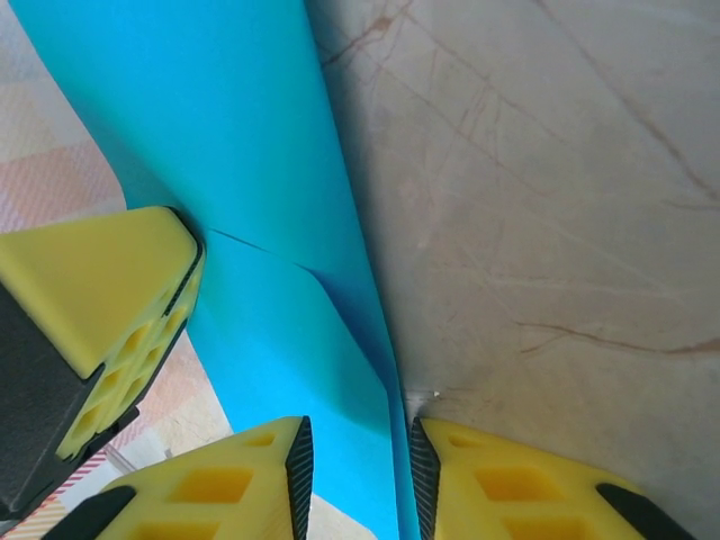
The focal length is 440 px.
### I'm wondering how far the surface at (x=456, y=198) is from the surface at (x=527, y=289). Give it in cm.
1.6 cm or so.

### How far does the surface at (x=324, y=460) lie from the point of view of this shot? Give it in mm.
The camera is 130 mm from the surface at (x=324, y=460).

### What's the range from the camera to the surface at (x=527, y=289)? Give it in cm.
6.0 cm, roughly.

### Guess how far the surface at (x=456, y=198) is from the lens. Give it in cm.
6.1 cm, roughly.

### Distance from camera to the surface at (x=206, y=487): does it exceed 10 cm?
No

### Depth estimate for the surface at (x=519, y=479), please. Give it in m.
Its depth is about 0.070 m.

